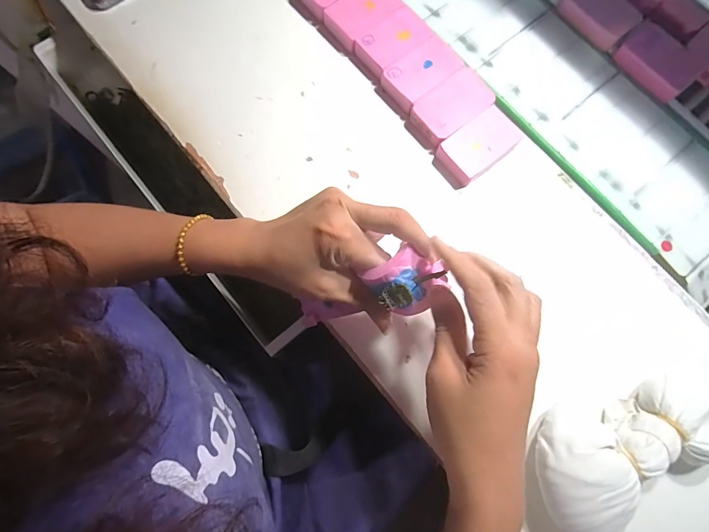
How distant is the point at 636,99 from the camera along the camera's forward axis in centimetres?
36.7

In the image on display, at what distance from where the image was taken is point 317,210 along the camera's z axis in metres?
0.251

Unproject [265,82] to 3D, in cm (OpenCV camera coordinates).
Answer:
(-8.8, -18.1, 36.8)

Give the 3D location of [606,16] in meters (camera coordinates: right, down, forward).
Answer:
(0.248, -0.246, 0.369)

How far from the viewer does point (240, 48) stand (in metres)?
0.379

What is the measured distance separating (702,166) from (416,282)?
0.321 metres

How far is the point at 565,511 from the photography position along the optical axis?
26.2 centimetres

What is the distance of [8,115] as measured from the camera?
1178 mm

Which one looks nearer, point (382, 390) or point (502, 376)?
point (502, 376)

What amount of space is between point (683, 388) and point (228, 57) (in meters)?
0.499

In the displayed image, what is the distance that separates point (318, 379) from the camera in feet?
1.435

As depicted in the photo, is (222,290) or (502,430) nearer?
(502,430)

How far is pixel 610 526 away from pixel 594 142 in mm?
312

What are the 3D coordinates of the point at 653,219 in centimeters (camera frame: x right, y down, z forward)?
(27.0, -4.2, 33.7)

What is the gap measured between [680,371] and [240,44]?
0.496m

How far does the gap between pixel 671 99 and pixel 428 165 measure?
0.816ft

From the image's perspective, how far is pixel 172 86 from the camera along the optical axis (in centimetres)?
36.8

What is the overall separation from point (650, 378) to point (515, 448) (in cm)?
18.2

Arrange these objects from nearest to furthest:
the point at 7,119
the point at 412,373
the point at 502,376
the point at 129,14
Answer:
the point at 502,376 < the point at 412,373 < the point at 129,14 < the point at 7,119

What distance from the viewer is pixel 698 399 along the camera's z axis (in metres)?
0.289

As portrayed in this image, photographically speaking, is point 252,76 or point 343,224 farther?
point 252,76

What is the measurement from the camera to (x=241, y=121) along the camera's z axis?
0.357 meters

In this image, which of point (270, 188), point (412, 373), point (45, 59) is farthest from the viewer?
point (45, 59)
